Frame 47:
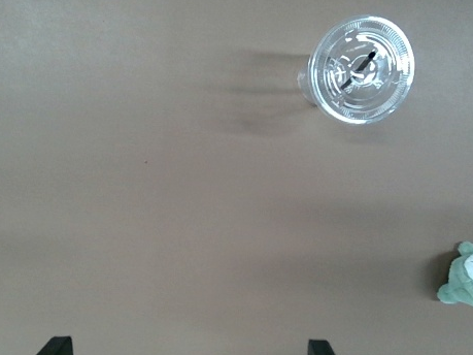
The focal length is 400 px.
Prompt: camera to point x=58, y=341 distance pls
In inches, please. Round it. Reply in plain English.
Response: Relative to the camera, point x=58, y=341 sits at a depth of 5 in.

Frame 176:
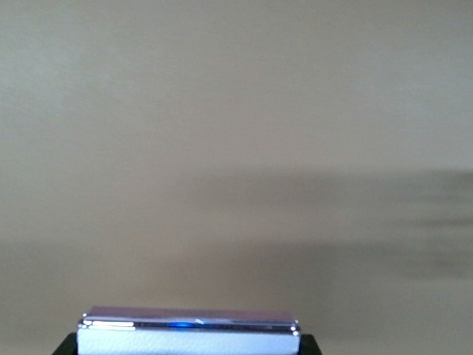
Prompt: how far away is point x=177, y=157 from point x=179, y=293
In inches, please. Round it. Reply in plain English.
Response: The distance of point x=179, y=293 from point x=177, y=157 is about 5 in.

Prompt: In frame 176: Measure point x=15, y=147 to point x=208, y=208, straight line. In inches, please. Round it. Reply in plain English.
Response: Point x=15, y=147 and point x=208, y=208 sit about 7 in from each other.

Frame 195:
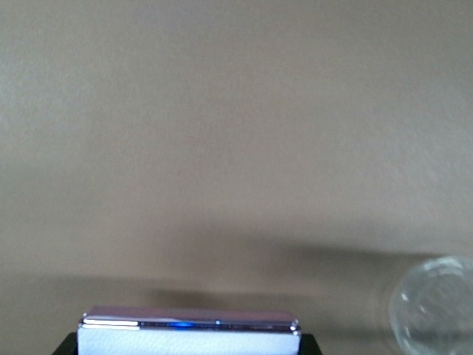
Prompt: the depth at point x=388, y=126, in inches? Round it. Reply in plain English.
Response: Along the camera's viewing axis, point x=388, y=126 is 8 in out.

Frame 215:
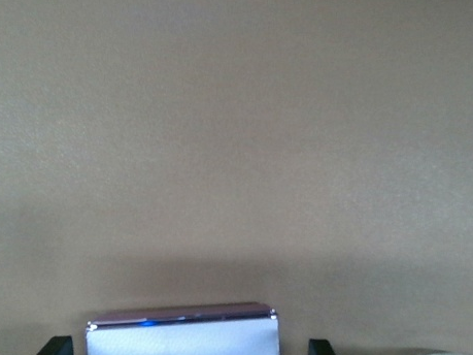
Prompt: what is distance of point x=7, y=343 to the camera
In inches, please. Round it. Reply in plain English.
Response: From the lens, point x=7, y=343 is about 6 in away.

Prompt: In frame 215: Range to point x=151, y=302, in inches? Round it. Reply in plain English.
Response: Point x=151, y=302 sits 6 in from the camera.

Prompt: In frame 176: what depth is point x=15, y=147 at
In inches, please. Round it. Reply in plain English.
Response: The distance from the camera to point x=15, y=147 is 13 in.

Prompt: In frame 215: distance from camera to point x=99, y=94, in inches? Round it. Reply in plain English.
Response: The depth of point x=99, y=94 is 7 in.

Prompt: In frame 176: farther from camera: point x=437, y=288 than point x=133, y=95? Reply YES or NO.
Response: YES

